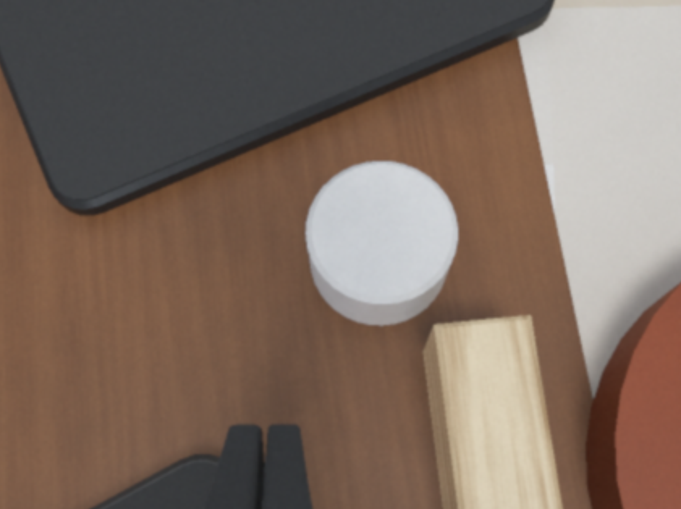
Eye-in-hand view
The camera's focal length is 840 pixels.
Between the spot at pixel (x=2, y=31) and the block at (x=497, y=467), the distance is 0.172 meters.
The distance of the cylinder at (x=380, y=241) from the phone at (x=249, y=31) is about 0.075 meters.
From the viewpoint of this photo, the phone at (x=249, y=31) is 0.228 meters away.
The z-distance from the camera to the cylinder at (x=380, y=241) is 0.193 meters.
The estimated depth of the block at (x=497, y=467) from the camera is 0.169 meters.
